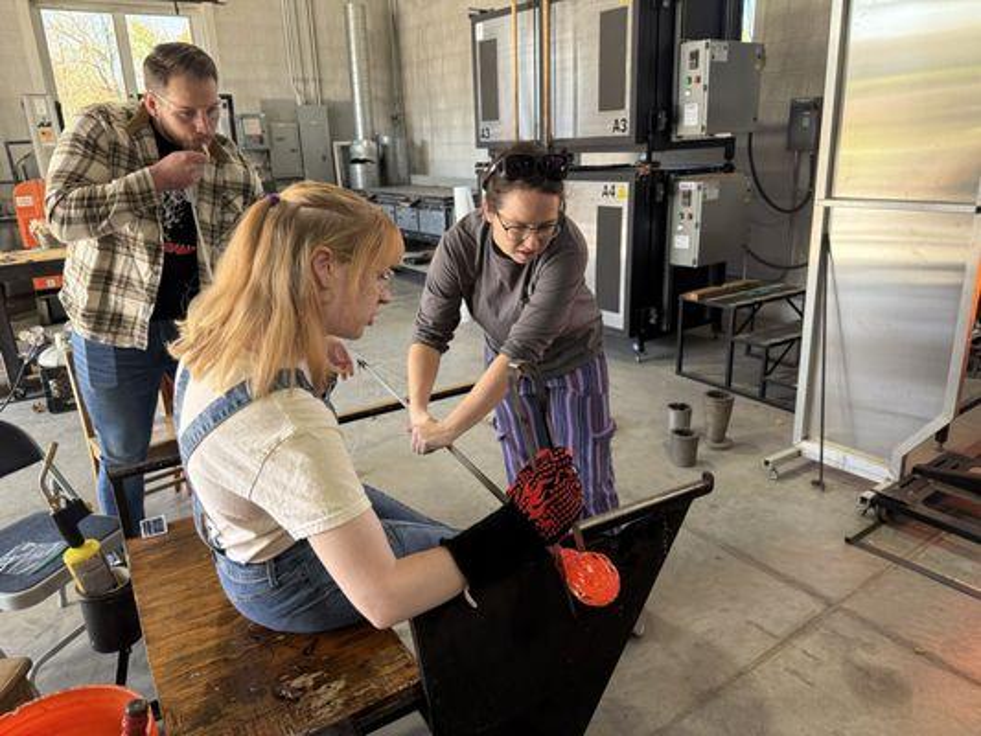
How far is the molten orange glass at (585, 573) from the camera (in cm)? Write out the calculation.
Edges: (563, 576), (620, 576)
Real size ≈ 8.2 cm
Size in pixels = 620 − 563 = 57 px
Focal length ≈ 680 px
Depth = focal length × real size / size in pixels = 680 × 8.2 / 57 = 97.8 cm
